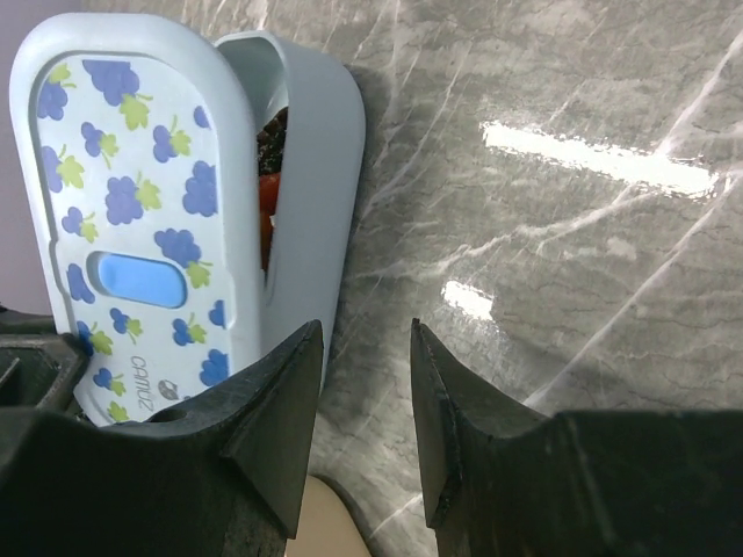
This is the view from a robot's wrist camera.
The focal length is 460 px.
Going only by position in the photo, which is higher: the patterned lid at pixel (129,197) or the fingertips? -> The patterned lid at pixel (129,197) is higher in the photo.
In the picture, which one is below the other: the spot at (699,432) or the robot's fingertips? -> The spot at (699,432) appears below the robot's fingertips in the picture.
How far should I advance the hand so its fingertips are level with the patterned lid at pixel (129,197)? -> 47 mm.
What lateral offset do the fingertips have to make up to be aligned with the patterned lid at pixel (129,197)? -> My estimate is 87 mm left.
